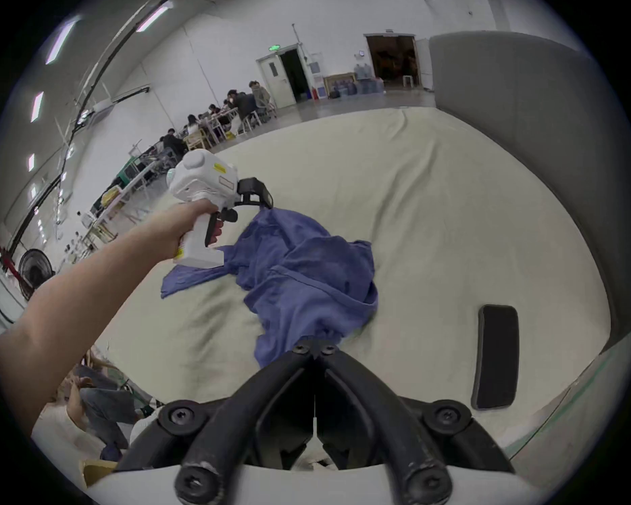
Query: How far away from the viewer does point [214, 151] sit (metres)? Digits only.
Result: 3.84
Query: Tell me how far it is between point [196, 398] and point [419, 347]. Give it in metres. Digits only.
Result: 0.37
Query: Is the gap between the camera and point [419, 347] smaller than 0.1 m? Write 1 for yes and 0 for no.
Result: 0
